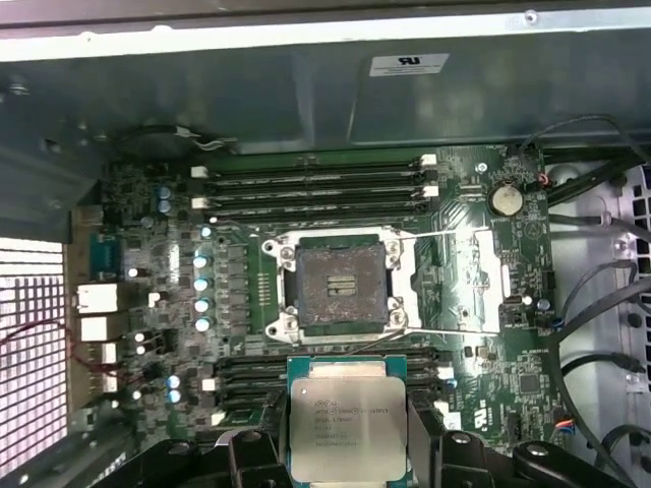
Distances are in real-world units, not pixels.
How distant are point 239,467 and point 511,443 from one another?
23.8cm

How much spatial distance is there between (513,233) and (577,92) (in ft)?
0.326

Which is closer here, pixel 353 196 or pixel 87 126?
pixel 87 126

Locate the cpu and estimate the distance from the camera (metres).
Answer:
(348,421), 0.149 metres

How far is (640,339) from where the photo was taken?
27.8 cm

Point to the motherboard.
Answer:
(498, 337)

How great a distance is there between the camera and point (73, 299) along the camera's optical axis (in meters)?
0.240

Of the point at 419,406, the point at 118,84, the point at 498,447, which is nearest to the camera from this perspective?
the point at 419,406

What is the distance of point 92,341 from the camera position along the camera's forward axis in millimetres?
244

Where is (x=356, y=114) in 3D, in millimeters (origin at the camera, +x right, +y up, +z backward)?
(18, 72, -216)

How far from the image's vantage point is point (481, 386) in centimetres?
26.7

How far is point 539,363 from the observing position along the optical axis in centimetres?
26.8

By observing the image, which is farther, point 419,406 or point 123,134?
point 123,134

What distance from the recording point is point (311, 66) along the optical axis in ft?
0.528

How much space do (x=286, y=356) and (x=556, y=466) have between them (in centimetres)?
18.7

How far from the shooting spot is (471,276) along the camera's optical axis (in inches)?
10.66

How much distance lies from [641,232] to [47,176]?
355 mm

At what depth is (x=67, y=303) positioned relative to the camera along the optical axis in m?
0.235

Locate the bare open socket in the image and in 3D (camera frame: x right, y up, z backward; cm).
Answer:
(341, 286), at (1.2, -2.5, -26.7)

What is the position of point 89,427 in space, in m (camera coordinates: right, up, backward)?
(-0.140, -0.108, -0.239)
